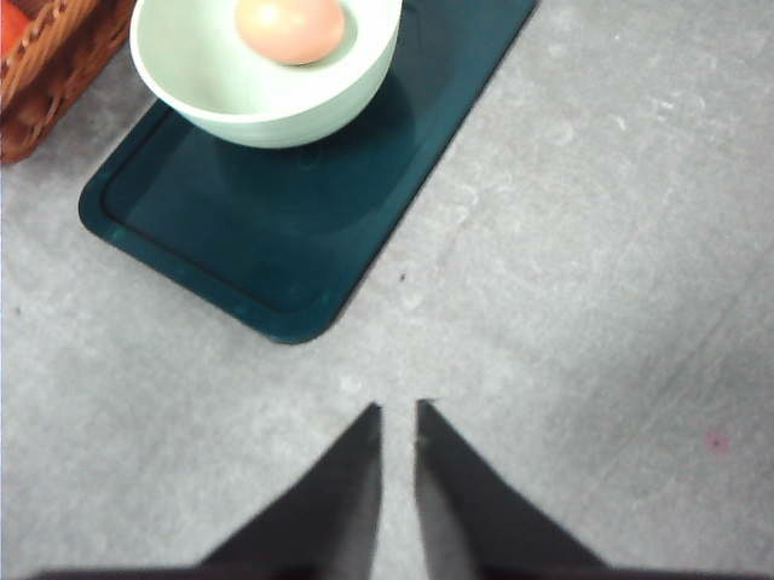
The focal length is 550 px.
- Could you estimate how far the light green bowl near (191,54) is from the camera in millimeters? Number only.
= 294
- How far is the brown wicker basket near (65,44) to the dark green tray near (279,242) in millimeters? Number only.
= 165
